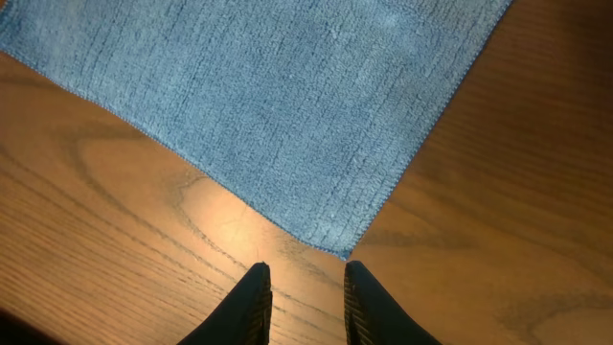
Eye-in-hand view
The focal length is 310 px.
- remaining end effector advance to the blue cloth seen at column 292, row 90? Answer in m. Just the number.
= 0.128
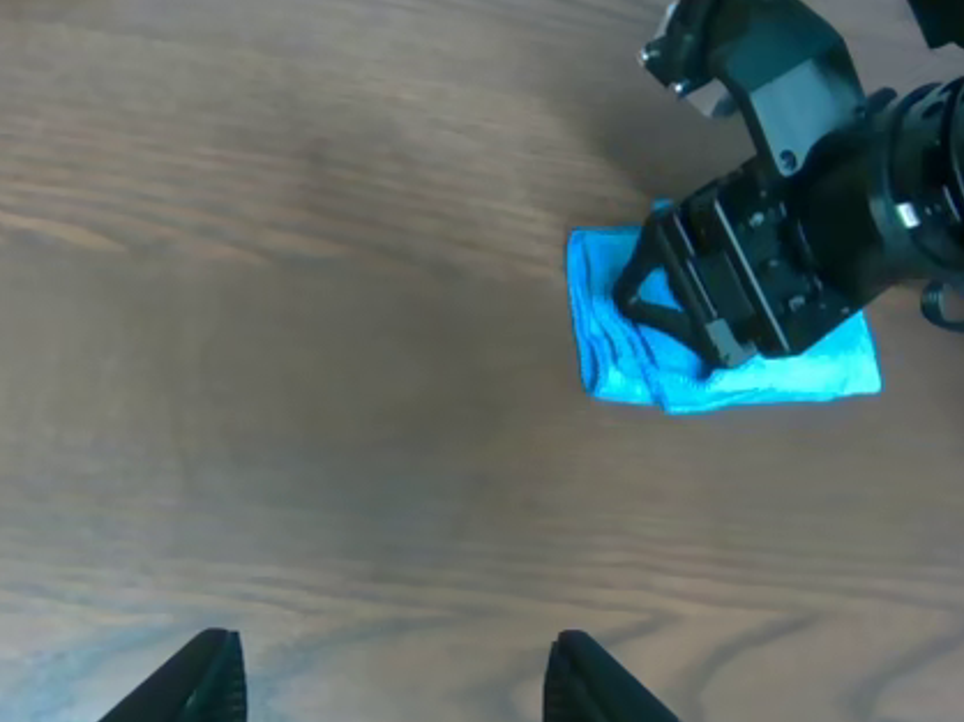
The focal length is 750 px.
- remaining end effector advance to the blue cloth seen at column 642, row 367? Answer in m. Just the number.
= 0.289
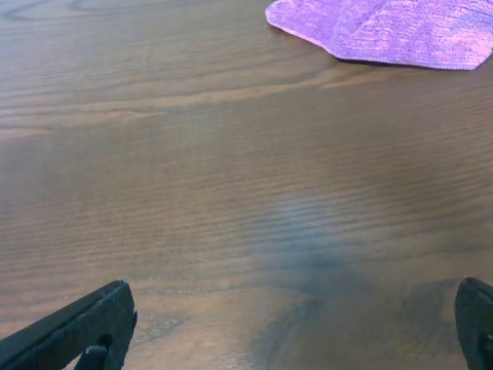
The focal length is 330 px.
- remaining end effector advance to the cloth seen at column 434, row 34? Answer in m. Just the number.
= 0.223
